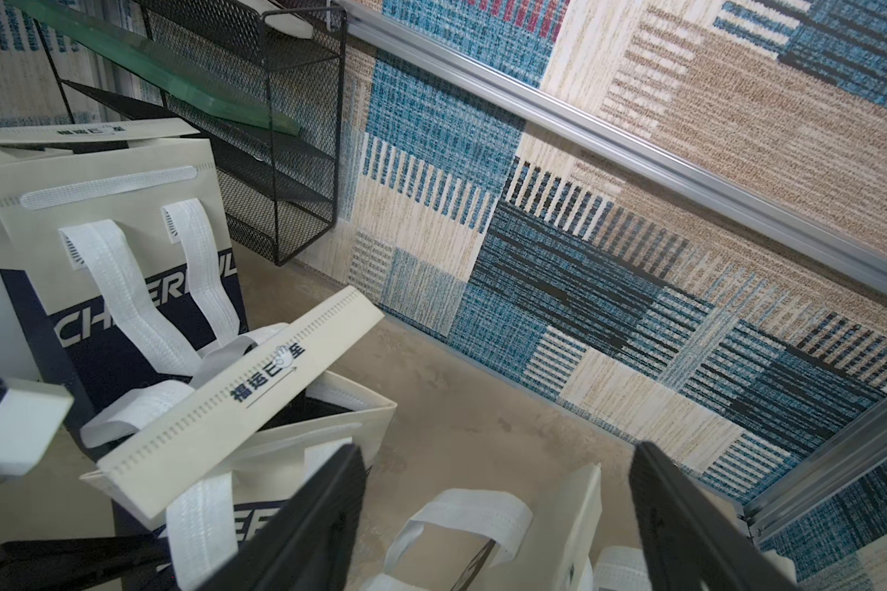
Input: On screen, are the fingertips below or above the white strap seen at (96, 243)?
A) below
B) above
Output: A)
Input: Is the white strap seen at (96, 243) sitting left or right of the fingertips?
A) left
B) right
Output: A)
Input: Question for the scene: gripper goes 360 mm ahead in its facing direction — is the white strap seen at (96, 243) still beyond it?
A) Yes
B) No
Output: B)
